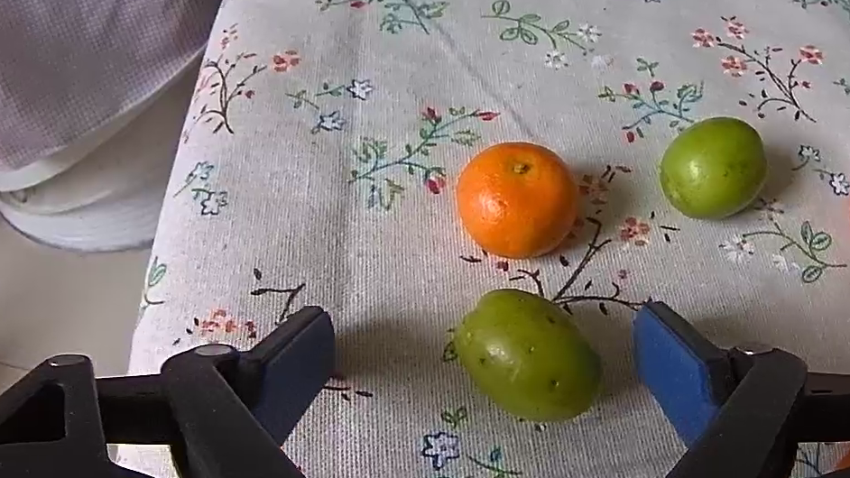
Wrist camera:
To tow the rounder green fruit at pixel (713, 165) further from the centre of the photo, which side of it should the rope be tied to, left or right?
right
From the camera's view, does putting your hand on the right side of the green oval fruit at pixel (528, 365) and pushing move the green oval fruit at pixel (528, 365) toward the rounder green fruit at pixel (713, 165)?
no
